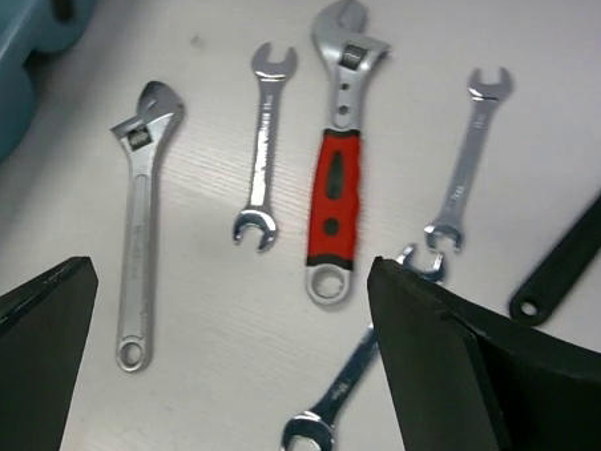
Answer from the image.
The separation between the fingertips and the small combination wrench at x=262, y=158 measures 0.276 m.
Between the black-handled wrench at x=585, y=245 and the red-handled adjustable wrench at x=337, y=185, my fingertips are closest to the red-handled adjustable wrench.
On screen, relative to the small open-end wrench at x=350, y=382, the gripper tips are higher.
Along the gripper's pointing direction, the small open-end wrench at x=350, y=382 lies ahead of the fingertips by 0.052 m.
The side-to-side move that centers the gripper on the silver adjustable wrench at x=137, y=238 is 0.074 m to the left.
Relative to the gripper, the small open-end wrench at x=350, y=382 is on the right.
